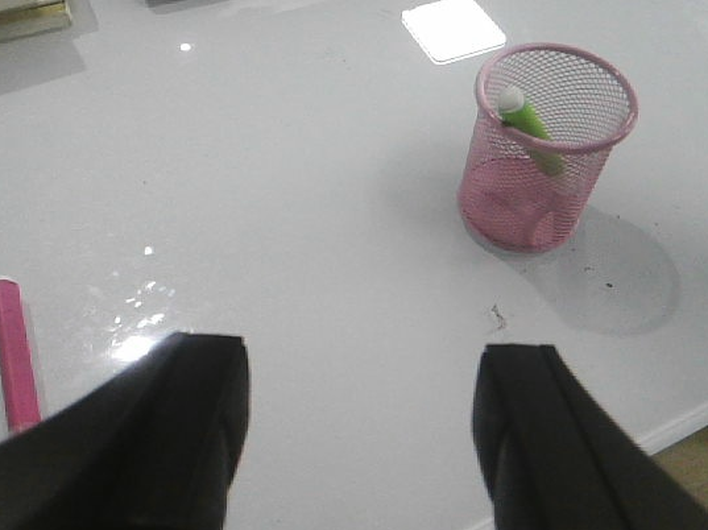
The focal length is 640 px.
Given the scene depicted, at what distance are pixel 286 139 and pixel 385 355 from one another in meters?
0.183

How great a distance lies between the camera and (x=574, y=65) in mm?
376

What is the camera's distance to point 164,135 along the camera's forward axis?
0.465 m

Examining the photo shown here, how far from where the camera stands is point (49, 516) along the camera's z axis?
0.069 m

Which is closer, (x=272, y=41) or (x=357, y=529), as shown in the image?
(x=357, y=529)

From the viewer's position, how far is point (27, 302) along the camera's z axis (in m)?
0.386

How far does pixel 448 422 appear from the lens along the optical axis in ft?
1.146

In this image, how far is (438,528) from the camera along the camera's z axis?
1.050 feet

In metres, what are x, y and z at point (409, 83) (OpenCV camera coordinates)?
(0.043, -0.142, 0.501)

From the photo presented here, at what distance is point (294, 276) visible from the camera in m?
0.399

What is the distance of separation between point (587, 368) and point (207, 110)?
12.50 inches

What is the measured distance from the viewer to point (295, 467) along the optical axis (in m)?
0.335

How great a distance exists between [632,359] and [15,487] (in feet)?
1.178

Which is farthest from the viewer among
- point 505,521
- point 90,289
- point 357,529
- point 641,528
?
point 90,289

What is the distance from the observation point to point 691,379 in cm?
36.6

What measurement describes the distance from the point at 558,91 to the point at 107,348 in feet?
0.999

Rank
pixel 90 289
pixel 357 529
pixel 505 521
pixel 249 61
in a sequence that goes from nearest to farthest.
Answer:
pixel 505 521 → pixel 357 529 → pixel 90 289 → pixel 249 61

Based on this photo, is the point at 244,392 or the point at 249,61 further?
the point at 249,61

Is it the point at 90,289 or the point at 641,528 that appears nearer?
the point at 641,528

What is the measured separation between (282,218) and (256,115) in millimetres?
100

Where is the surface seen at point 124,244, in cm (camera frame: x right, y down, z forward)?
(-14.4, -1.3, 41.1)

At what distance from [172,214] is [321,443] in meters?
0.182

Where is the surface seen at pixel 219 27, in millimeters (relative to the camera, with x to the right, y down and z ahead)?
(-112, -199, 535)
